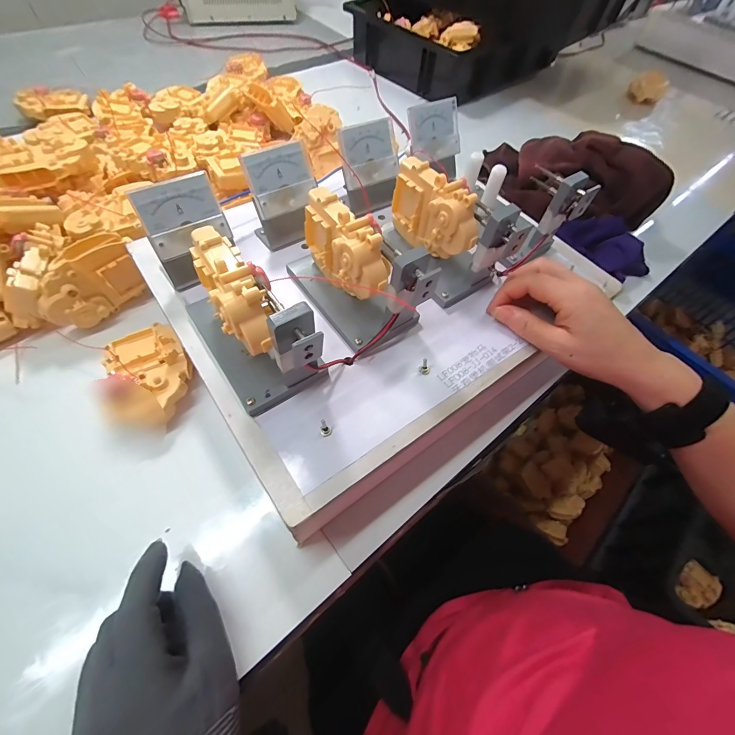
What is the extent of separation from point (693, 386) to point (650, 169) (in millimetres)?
332

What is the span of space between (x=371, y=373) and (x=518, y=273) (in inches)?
6.47

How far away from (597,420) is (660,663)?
7.32 inches

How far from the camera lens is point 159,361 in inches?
12.87

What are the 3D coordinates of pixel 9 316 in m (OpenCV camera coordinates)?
(-0.347, -0.050, 0.345)

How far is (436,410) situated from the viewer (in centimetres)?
28.3

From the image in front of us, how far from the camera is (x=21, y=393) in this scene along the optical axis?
329 mm

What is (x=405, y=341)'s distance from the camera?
1.037 ft

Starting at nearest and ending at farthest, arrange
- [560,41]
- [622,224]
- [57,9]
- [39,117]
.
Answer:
1. [622,224]
2. [39,117]
3. [560,41]
4. [57,9]

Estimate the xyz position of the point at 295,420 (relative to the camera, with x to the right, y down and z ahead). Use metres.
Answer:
(-0.054, 0.040, 0.268)

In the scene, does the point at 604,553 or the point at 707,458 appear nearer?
the point at 707,458

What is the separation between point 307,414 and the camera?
27.1 centimetres

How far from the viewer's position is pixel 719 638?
0.644 feet

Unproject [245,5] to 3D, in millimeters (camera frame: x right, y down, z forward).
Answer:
(-281, -833, 818)

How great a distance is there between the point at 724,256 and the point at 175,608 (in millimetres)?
1800

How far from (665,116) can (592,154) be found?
546 mm

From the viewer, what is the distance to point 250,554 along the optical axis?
28.1 centimetres

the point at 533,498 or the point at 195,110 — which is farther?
the point at 533,498

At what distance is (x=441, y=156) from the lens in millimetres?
415

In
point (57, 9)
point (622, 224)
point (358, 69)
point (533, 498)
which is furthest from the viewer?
point (57, 9)

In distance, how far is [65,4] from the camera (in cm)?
143.8

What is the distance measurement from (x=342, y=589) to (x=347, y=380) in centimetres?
16.3

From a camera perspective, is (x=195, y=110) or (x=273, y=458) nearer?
(x=273, y=458)
